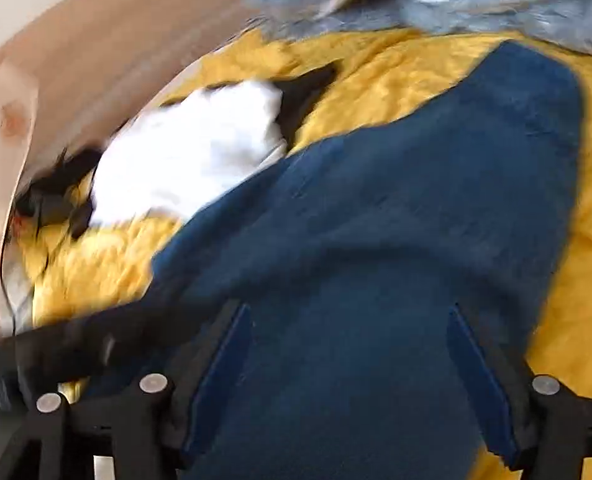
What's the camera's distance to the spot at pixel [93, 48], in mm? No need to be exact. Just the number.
838

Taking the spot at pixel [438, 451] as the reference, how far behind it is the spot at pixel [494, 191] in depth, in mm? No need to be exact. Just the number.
69

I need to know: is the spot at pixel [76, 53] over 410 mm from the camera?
yes

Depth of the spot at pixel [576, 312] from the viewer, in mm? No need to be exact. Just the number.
166

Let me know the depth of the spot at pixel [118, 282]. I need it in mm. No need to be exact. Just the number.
338

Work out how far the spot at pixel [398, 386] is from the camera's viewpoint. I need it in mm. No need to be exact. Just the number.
150

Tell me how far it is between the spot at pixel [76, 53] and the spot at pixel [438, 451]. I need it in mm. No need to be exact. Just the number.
1099

